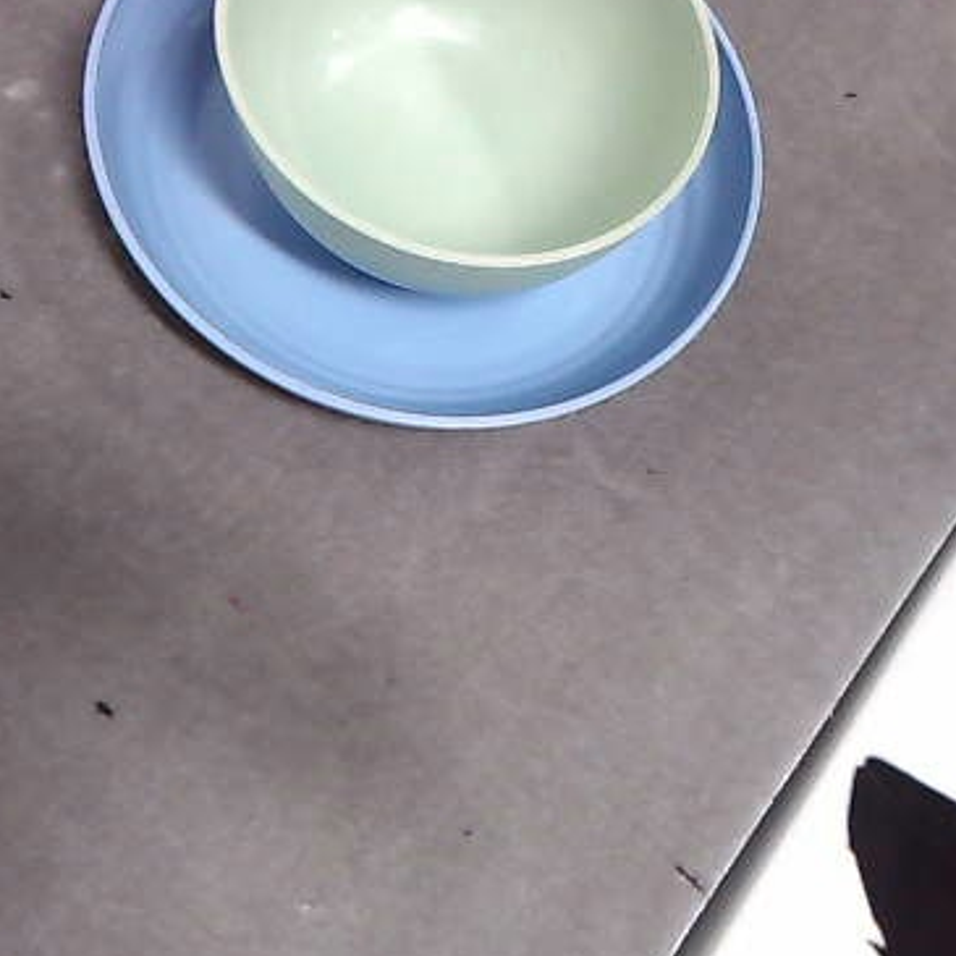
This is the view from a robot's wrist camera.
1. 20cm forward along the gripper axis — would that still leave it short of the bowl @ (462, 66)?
yes
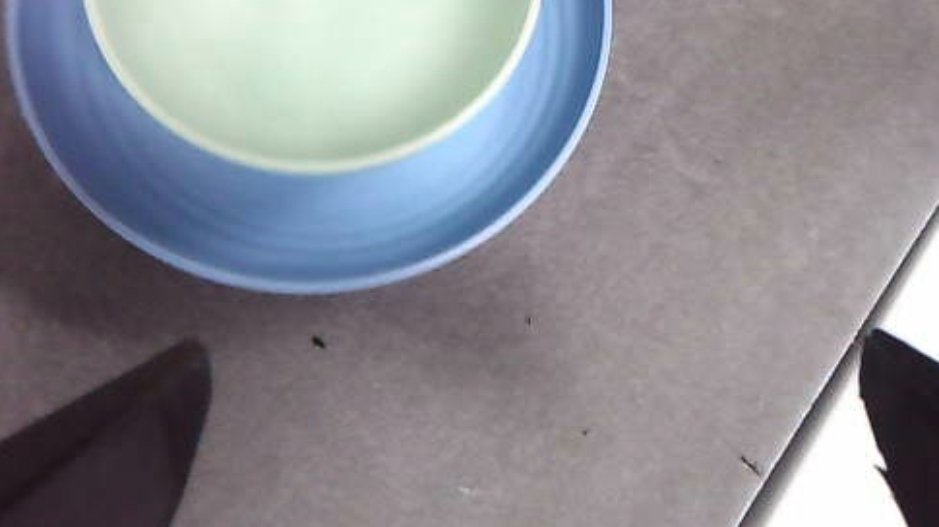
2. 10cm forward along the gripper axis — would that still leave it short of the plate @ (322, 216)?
yes
